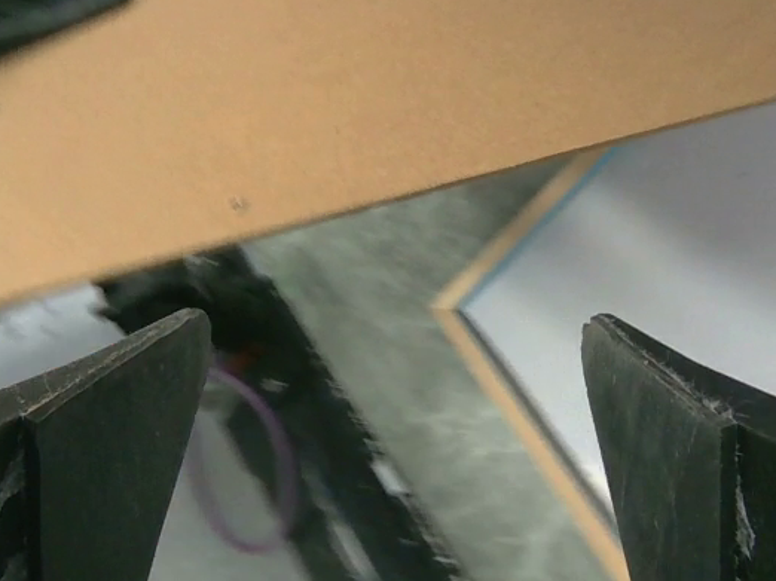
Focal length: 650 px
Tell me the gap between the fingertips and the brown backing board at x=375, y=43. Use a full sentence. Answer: Distance from the claw tips to the brown backing board at x=375, y=43 is estimated at 118 mm.
